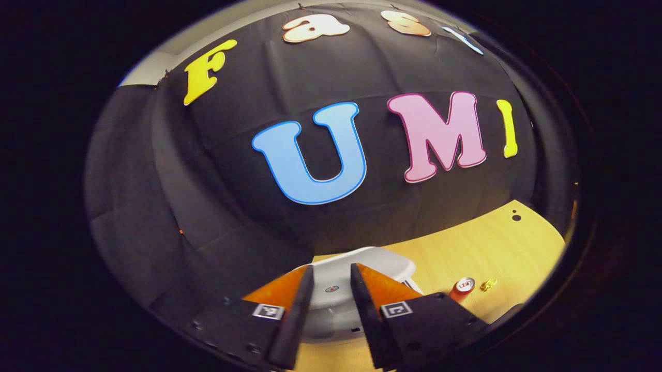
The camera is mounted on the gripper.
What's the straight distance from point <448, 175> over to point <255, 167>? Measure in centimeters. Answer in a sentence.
That's roughly 66.8cm.
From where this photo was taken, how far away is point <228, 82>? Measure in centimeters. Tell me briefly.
Somewhere near 37.8cm.
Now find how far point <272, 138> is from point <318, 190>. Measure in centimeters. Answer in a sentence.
That's roughly 23.8cm.
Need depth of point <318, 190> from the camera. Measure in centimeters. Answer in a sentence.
I'd estimate 53.5cm.
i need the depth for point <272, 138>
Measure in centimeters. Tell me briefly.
Looks like 46.2cm.
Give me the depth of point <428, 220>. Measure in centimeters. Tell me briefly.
58.9cm, roughly.
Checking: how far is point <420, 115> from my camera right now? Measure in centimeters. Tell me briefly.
Looks like 40.9cm.
